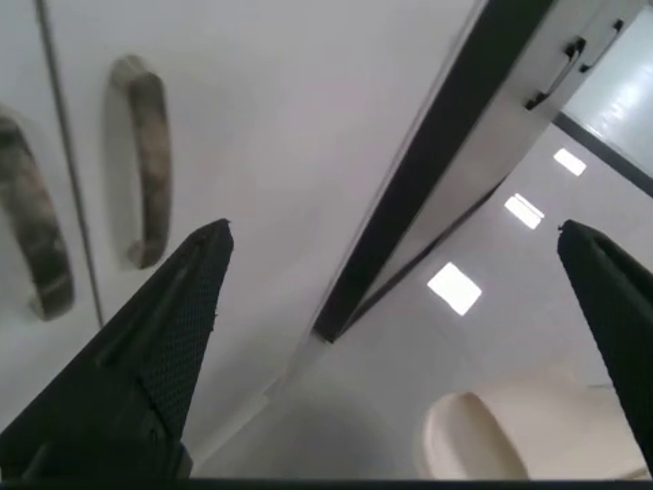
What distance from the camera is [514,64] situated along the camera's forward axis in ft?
1.39

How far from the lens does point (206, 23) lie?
0.15 m

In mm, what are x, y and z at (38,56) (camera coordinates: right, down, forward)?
(-74, -49, 121)

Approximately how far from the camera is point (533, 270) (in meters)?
1.07

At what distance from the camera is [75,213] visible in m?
0.17

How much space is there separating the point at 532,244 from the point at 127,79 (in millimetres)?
1149

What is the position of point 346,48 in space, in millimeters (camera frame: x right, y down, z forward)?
(10, -97, 220)

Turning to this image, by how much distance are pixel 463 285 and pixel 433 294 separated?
87 mm

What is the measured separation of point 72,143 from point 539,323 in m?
1.03

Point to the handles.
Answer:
(140, 155)

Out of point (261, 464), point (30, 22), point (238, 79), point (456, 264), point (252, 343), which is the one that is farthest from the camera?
point (456, 264)

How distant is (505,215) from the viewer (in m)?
1.15

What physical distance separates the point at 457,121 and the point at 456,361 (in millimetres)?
552

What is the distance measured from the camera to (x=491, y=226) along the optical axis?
1114 millimetres

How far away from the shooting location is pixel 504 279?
1022 mm

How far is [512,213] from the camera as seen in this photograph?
45.90 inches

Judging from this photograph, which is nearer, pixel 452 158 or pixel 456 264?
pixel 452 158

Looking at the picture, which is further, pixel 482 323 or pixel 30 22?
pixel 482 323
